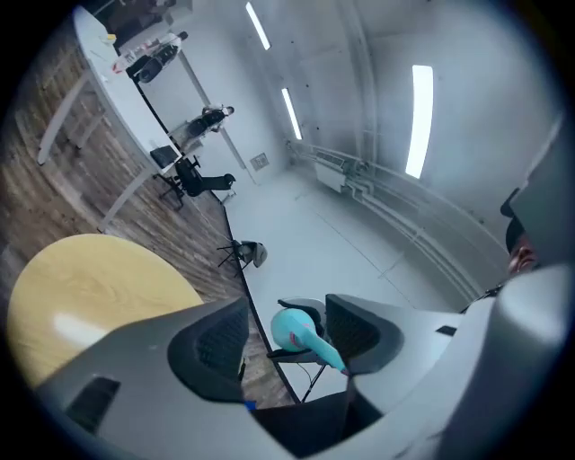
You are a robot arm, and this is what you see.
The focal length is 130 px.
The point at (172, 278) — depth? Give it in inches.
Around 16.7 inches.
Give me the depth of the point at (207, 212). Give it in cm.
Around 337.0 centimeters.
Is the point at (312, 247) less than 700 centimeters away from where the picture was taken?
Yes.
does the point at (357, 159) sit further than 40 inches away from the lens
Yes.
